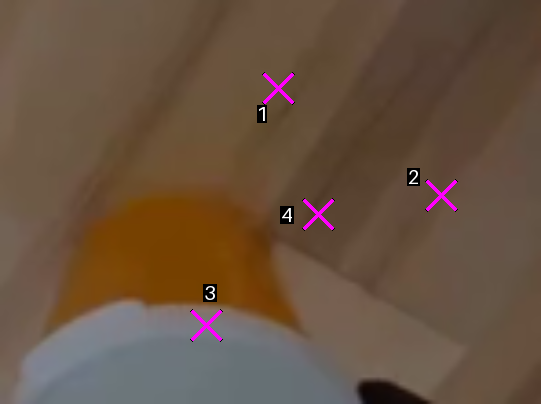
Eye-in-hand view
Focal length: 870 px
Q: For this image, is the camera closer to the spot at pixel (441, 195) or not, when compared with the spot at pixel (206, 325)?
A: no
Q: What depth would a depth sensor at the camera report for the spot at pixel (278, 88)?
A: roughly 14.7 centimetres
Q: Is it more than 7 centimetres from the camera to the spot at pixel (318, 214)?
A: yes
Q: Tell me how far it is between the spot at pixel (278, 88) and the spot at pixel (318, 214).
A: roughly 2.3 centimetres
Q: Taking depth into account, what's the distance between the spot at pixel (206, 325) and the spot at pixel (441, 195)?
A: roughly 8.0 centimetres
